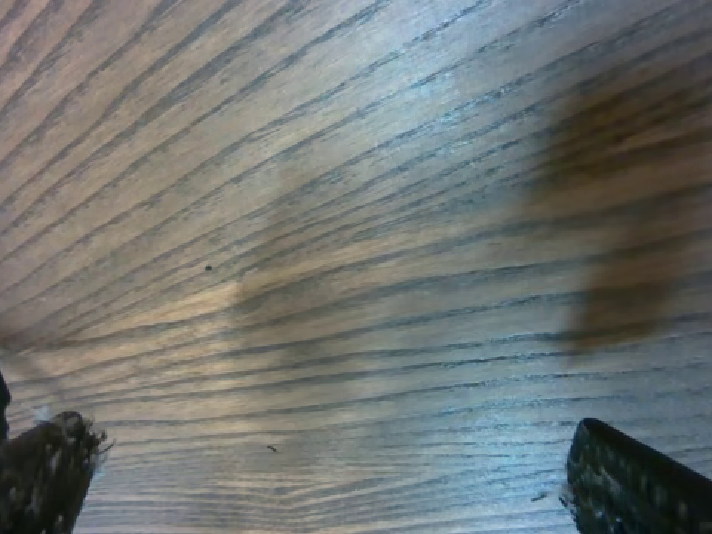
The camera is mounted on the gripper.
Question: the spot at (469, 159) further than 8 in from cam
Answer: Nope.

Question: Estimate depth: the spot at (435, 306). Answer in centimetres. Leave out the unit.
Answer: 12.1

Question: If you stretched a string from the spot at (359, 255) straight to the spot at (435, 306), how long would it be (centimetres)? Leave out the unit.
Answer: 2.3

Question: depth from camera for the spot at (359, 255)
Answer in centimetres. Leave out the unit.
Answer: 12.2

